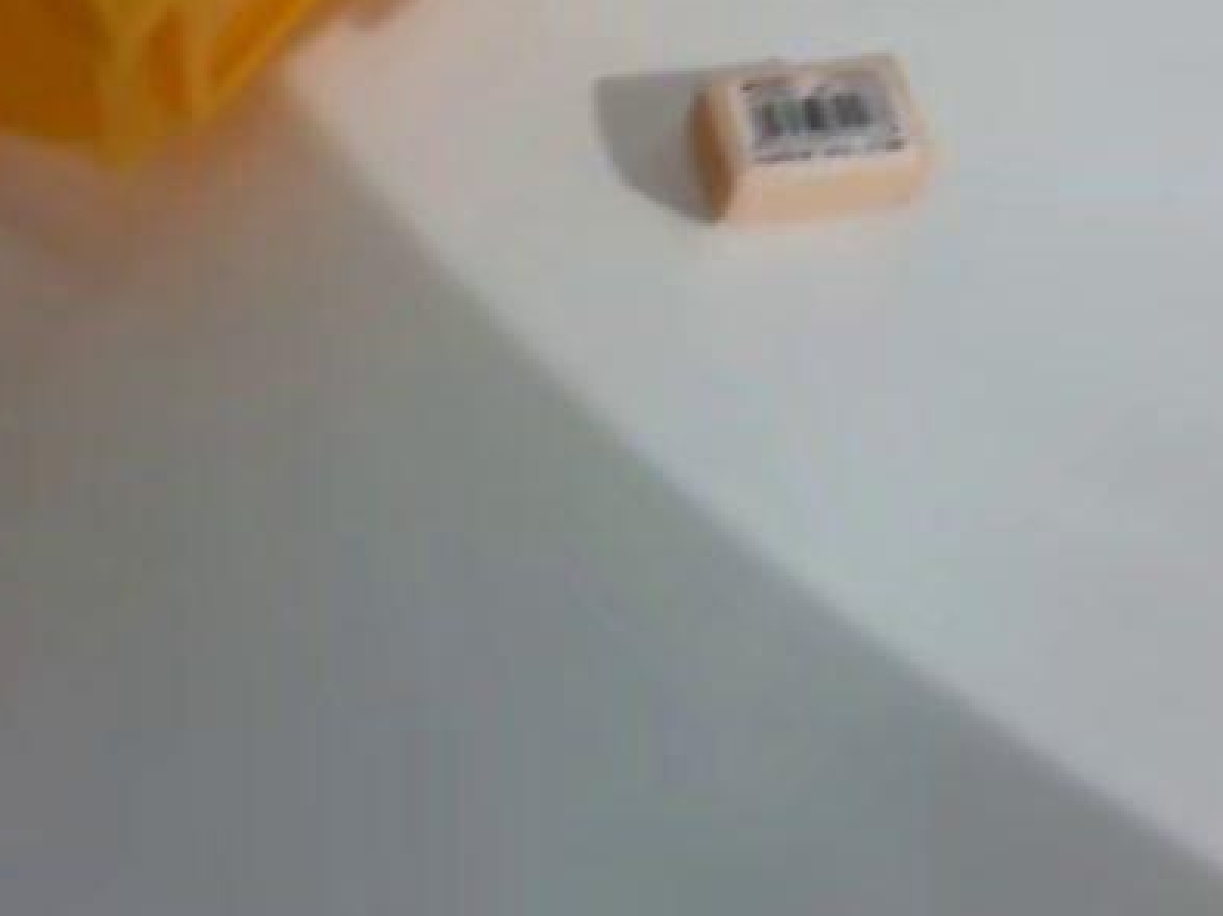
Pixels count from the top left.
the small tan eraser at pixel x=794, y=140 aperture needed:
0.02 metres.
